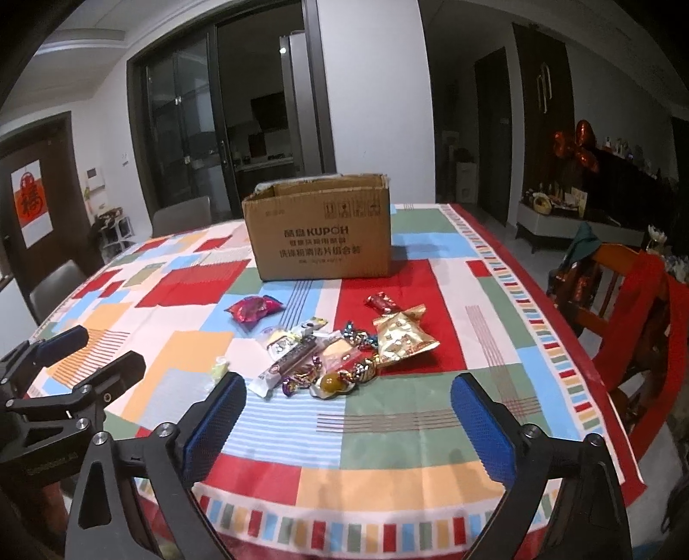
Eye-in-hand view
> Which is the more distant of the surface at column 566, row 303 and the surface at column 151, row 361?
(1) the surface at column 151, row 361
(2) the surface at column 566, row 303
(2)
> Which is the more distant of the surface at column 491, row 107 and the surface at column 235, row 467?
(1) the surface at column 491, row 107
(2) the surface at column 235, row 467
(1)
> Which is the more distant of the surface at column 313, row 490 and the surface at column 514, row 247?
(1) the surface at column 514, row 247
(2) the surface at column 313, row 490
(1)
